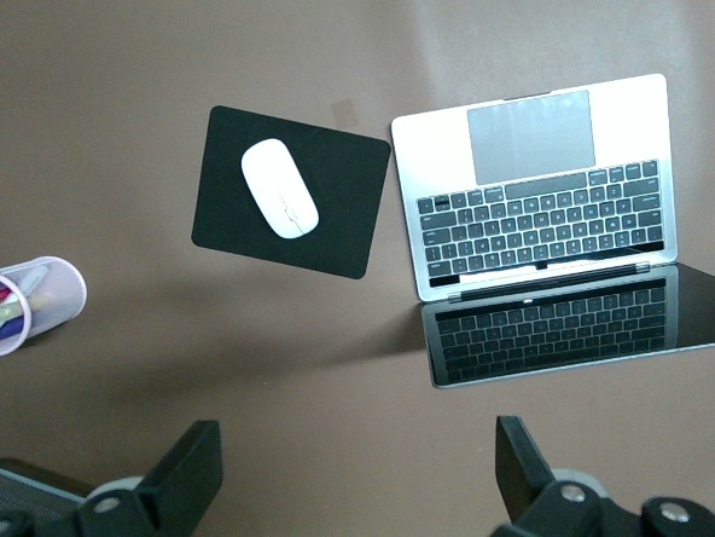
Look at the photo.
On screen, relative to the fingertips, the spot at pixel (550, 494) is lower.
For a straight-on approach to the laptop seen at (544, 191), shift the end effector 181 mm right and 98 mm up.
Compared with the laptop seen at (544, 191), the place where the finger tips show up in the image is lower.
